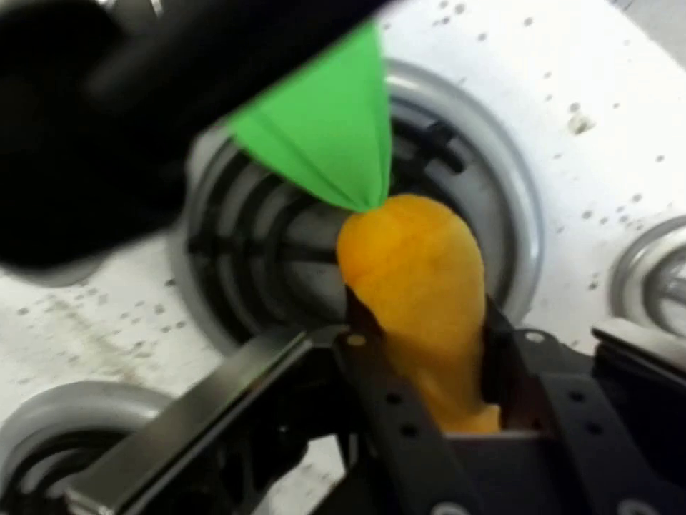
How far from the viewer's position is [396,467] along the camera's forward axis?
78 mm

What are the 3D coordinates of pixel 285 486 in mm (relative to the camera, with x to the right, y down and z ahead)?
(-12, 46, 105)

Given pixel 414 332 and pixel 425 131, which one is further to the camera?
pixel 425 131

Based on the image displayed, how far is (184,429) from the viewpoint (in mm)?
92

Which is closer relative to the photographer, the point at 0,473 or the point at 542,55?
the point at 542,55

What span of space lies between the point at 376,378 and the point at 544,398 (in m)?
0.031

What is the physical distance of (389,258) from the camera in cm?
13.7

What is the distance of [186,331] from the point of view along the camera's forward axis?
0.720 feet

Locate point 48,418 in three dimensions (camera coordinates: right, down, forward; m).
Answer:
(-0.132, 0.072, 0.231)

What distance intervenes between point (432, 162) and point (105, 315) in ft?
0.491

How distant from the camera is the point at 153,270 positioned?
0.210m

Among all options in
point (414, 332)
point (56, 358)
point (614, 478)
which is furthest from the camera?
point (56, 358)

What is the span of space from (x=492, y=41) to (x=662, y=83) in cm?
5.5

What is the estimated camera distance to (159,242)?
0.205 m

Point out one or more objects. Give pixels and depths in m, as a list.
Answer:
- carrot plush toy [422, 272]: 0.136 m

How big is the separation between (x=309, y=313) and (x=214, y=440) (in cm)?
10.9

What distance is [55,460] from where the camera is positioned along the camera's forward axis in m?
0.232

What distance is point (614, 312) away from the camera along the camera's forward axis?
0.196 m
